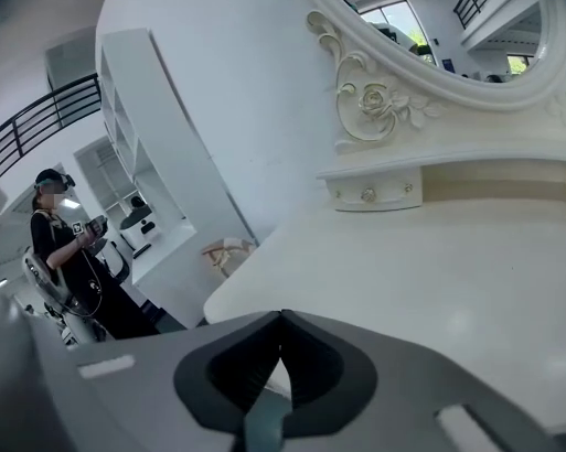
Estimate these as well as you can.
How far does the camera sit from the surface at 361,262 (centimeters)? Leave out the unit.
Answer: 21.1
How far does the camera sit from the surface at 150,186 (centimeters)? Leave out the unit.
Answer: 111.4
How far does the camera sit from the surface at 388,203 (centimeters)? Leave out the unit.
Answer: 27.1
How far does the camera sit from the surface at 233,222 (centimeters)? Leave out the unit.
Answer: 89.8
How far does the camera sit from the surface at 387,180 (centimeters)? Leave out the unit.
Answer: 25.1
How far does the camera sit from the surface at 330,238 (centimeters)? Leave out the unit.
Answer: 28.7
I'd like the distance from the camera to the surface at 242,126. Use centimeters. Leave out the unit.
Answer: 57.3
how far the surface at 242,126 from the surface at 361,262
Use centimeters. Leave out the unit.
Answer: 61.9
